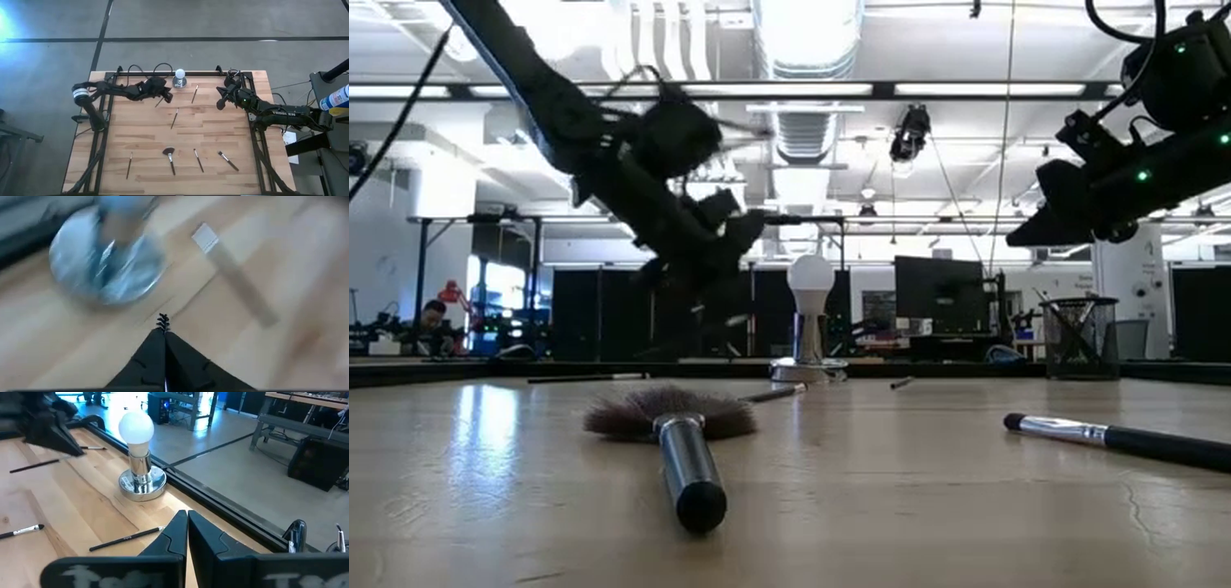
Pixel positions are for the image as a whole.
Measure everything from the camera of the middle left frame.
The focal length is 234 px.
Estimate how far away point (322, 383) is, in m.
0.217
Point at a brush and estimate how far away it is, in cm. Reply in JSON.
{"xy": [236, 277], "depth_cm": 27.0}
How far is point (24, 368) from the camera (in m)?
0.177
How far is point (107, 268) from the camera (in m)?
0.206
